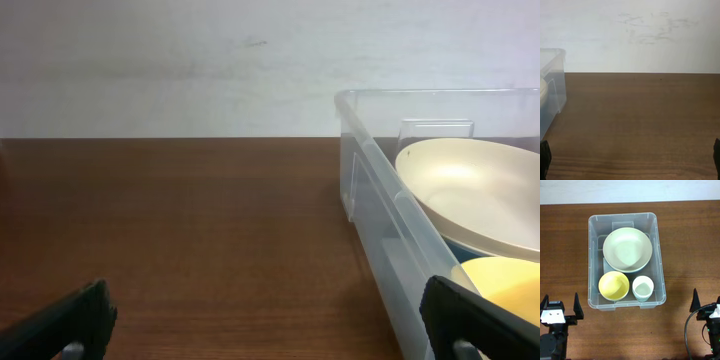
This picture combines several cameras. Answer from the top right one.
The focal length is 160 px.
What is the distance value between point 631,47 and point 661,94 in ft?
0.694

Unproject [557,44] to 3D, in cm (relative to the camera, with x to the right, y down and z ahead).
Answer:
(-26.1, -16.5, 57.9)

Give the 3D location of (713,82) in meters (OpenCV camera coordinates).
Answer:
(0.291, -0.027, 0.565)

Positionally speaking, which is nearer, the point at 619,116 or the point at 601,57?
the point at 619,116

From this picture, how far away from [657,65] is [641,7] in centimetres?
20.9

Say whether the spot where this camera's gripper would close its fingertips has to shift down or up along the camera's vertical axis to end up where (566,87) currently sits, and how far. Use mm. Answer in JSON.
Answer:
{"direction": "up", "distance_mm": 42}

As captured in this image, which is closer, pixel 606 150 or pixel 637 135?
pixel 606 150

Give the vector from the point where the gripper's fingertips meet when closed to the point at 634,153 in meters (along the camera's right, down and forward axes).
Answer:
(0.009, 0.083, 0.206)

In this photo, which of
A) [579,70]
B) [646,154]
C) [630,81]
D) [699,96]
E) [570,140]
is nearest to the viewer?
[646,154]

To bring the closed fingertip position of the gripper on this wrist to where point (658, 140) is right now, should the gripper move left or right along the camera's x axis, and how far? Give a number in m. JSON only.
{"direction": "right", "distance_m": 0.059}

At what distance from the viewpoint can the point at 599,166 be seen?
10.89 inches

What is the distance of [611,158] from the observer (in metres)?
0.292

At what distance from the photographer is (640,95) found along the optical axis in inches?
18.96

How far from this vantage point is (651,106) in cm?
43.3

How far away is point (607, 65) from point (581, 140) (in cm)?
35.2

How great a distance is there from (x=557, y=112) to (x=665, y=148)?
0.884 ft

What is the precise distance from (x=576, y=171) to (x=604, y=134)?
0.303 ft

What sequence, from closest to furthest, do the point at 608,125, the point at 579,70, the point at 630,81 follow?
the point at 608,125 → the point at 630,81 → the point at 579,70

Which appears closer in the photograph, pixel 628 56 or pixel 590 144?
pixel 590 144

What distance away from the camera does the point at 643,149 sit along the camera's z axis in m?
0.310

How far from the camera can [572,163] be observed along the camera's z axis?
0.924 ft

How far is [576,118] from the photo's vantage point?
0.388m

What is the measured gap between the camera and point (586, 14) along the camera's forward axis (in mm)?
534

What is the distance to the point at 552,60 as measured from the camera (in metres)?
0.332

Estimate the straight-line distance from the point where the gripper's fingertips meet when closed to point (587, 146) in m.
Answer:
0.245

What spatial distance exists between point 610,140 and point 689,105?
0.237m

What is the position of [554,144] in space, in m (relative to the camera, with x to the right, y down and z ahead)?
(-0.148, 0.108, 0.316)
